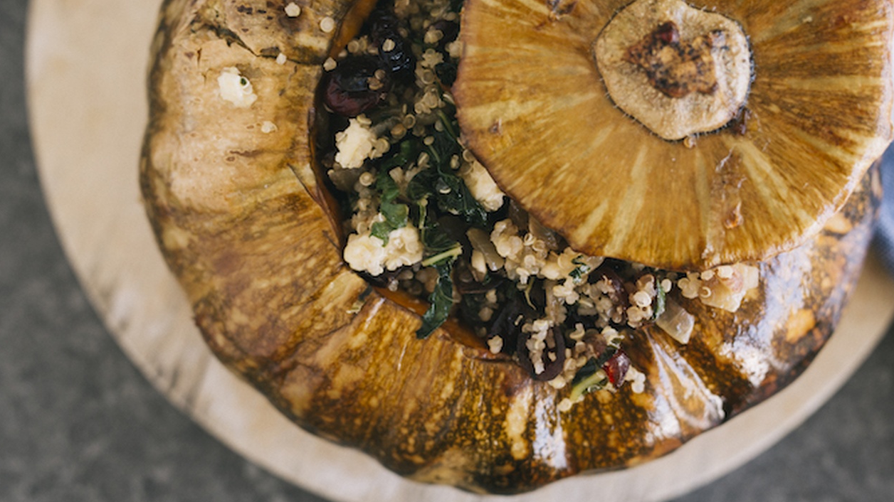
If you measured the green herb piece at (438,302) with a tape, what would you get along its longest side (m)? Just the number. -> 0.020
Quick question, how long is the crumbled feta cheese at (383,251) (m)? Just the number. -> 0.019
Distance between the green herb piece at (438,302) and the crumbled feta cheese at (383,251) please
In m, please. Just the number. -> 0.020
